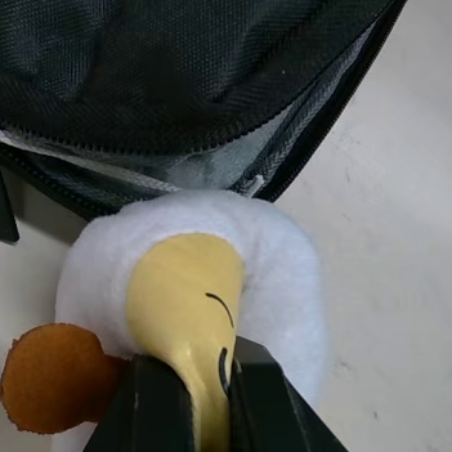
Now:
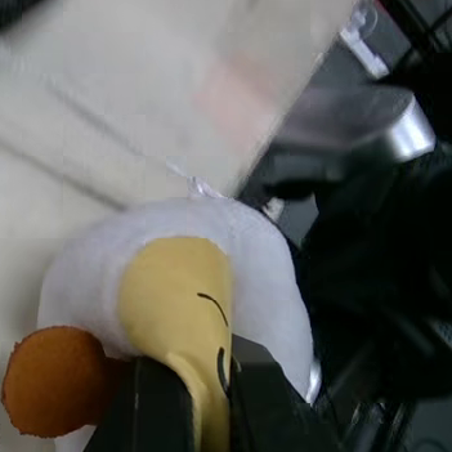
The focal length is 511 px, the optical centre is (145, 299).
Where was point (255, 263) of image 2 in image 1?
moved
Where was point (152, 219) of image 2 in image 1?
moved
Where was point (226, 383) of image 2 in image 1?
on the gripper
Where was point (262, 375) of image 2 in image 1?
on the gripper
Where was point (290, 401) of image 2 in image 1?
on the gripper
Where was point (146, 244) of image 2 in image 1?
moved
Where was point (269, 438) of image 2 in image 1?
on the gripper
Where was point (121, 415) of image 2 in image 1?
on the gripper
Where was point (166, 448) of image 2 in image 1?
on the gripper
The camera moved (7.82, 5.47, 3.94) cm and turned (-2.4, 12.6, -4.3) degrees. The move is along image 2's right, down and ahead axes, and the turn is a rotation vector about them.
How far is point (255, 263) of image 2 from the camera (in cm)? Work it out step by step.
Same point in image 1: it moved, so can't triangulate
Estimated depth ≈ 11.1 cm
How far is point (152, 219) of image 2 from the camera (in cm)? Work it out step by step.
Same point in image 1: it moved, so can't triangulate
Estimated depth ≈ 10.5 cm
